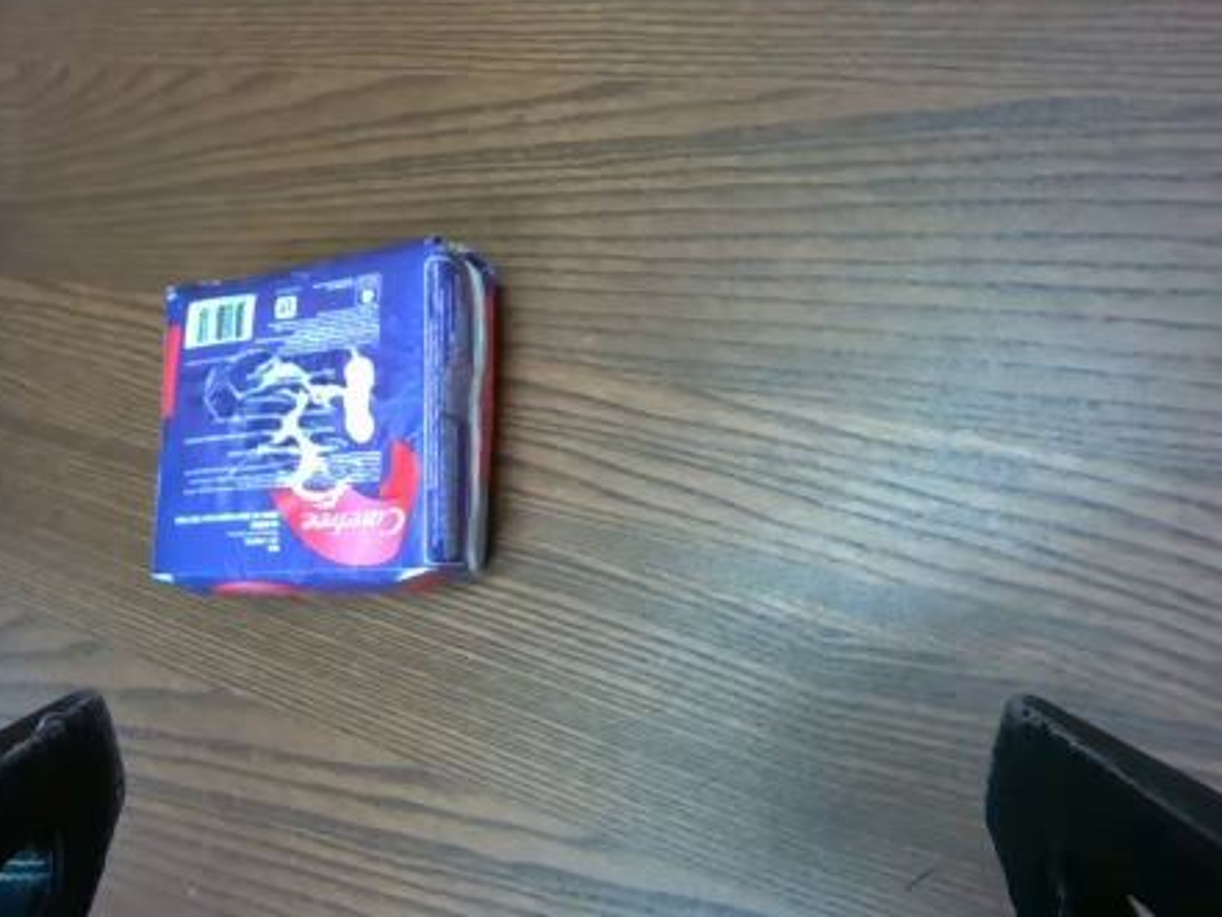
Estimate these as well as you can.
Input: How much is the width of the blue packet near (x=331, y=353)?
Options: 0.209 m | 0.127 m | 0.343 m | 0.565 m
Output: 0.127 m
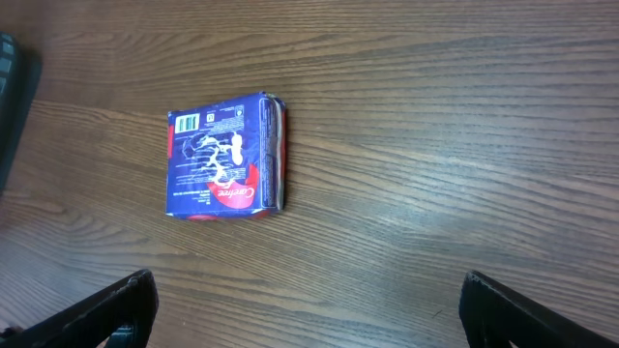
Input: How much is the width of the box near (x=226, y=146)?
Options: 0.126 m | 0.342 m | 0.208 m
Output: 0.126 m
